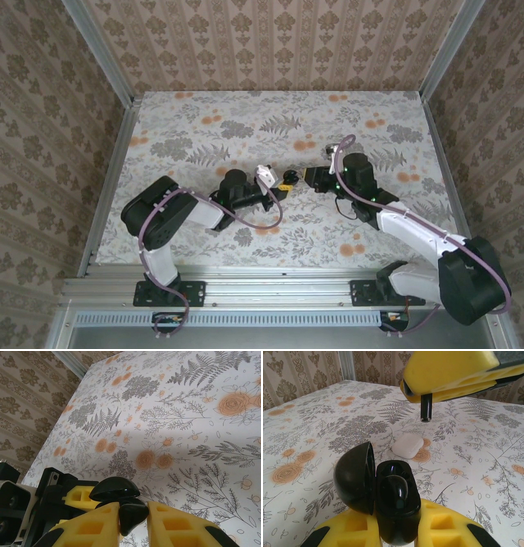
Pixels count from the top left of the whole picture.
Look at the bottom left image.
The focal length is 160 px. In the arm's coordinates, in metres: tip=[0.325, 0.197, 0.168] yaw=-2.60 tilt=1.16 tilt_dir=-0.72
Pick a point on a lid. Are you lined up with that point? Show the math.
Lid: pixel (114, 487)
Going straight down, the gripper lands at: (133, 509)
Error right in the image ≈ -0.032 m
Error up in the image ≈ 0.027 m
Image right, in the arm's axes = (cos(yaw), sin(yaw)) = (cos(-2.60), sin(-2.60)) = (-0.857, -0.516)
Image up, in the arm's axes = (-sin(yaw), cos(yaw)) = (0.516, -0.857)
Move = error right × image right + error up × image up = -0.032 × (-0.857, -0.516) + 0.027 × (0.516, -0.857) = (0.041, -0.007) m
New position = tip + move = (0.325, 0.197) + (0.041, -0.007) = (0.366, 0.190) m
Length of the move = √(0.041² + (-0.007)²) = 0.042 m
Lined up (within 0.02 m)? 0.042 ≥ 0.02, so no
